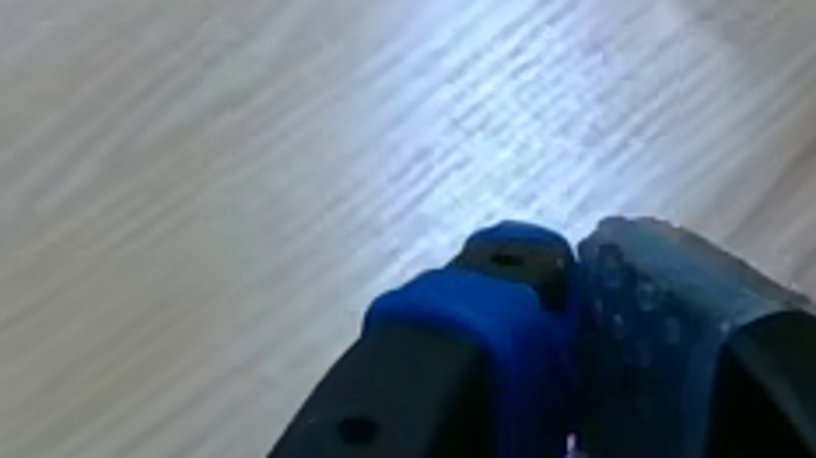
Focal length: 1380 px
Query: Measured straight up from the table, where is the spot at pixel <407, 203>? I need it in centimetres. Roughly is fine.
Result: 0 centimeters
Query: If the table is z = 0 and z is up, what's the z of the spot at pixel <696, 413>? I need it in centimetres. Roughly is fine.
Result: 10 centimeters
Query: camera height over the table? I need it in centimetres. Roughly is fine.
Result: 20 centimeters
